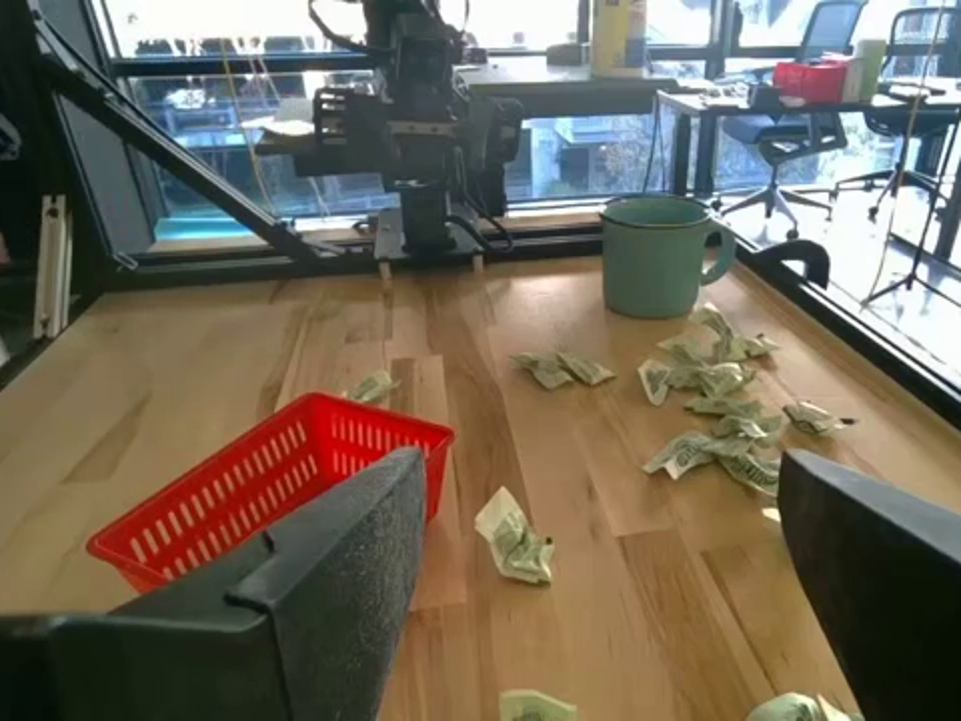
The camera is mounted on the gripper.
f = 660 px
Q: If this photo were flipped vertically, which side would the basket at pixel column 327, row 433 be on, left or right?
1) right
2) left
A: 2
Q: Swinging the camera right or left would put the basket at pixel column 327, row 433 closer to the centre of view. Which is it?
1) left
2) right
A: 1
